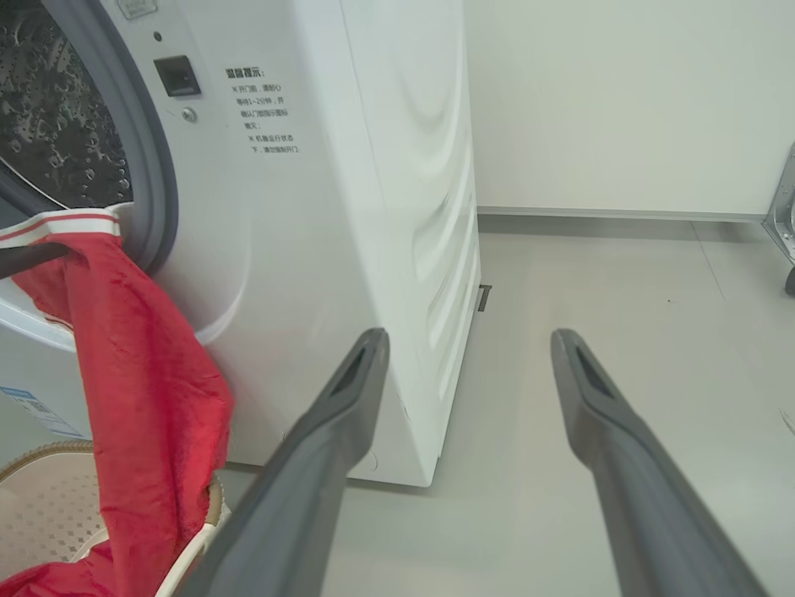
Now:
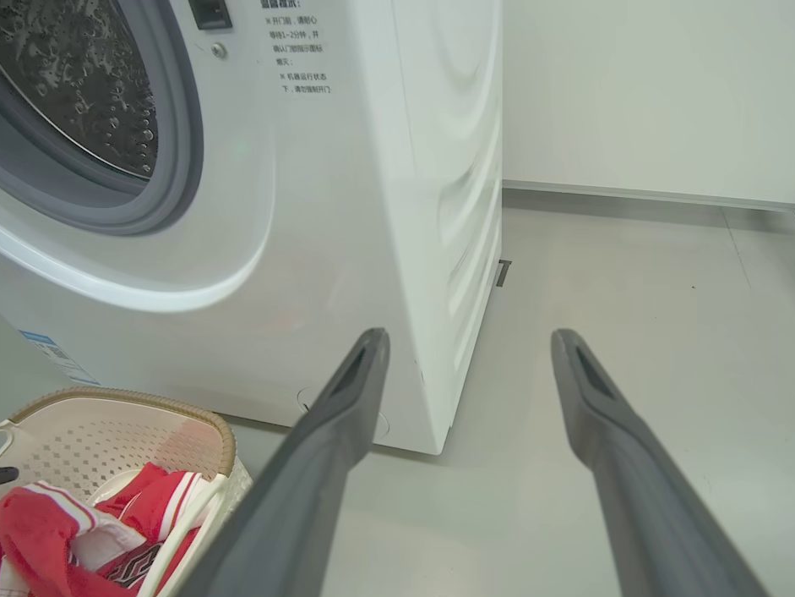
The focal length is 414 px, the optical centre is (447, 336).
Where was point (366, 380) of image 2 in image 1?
on the gripper
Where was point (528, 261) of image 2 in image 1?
[508, 284]
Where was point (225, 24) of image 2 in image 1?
[194, 91]
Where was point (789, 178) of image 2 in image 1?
[750, 189]
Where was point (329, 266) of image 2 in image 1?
[308, 310]
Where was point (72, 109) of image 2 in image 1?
[46, 163]
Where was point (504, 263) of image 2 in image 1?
[485, 288]
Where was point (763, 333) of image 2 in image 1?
[739, 342]
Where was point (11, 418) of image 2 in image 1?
out of view
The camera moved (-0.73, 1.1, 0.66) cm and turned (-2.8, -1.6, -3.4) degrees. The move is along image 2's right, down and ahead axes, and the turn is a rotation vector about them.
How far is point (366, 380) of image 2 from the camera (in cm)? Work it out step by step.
Same point in image 1: it moves with the camera, so can't triangulate
Depth ≈ 9.2 cm
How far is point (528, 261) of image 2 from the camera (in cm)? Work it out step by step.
Same point in image 1: (508, 284)
Lens distortion: small
With the camera's turn undone = (508, 284) rotated by (2.8, 1.6, 3.4) degrees = (524, 267)
Disparity in y = 267 − 261 = 6 px, too small to triangulate
Depth ≈ 80.6 cm
